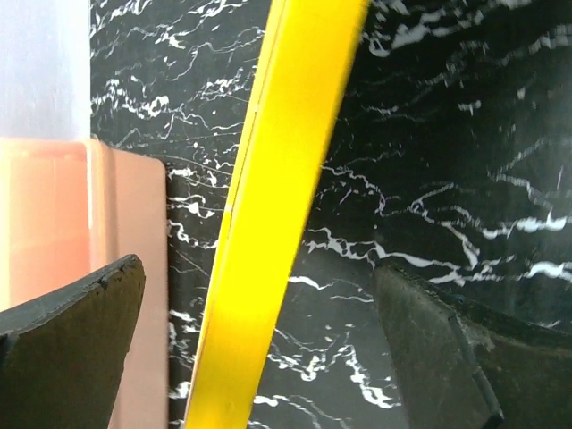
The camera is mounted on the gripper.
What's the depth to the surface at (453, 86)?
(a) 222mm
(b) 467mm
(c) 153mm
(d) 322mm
(d)

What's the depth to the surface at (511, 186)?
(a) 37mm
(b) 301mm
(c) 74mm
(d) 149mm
(b)

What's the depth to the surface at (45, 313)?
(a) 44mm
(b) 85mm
(b)

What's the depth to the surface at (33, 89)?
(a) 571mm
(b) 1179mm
(a)

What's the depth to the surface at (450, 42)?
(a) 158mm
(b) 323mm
(b)

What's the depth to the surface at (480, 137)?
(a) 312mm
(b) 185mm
(a)

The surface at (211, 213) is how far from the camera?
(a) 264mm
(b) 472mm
(b)

